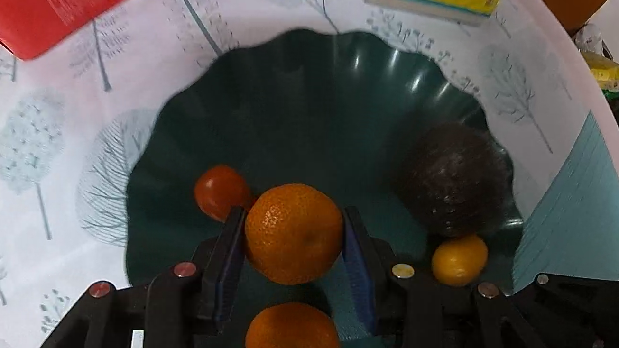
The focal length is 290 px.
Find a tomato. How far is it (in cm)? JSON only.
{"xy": [221, 187], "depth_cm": 13.6}
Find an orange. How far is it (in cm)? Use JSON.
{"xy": [292, 339], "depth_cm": 10.5}
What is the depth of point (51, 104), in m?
0.169
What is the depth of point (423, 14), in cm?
23.3
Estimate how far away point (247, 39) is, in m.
0.202
